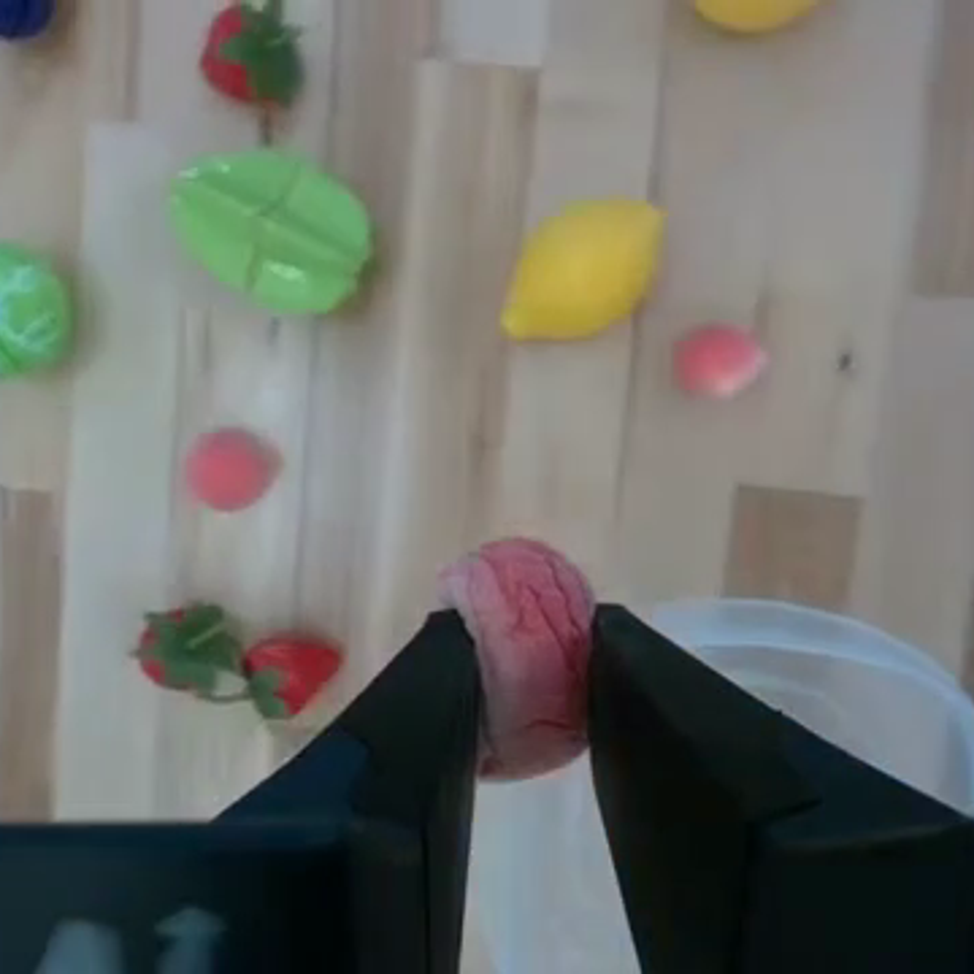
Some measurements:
[request] Is the red strawberry at (x=293, y=661)'s pixel column index in the image higher than the lemon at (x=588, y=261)'s?
A: no
B: yes
[reply] A
[request] To separate the red strawberry at (x=293, y=661) from the lemon by inserting the gripper between them, on which side of the red strawberry at (x=293, y=661) does it enter in the image, left or right?
A: left
B: right
[reply] B
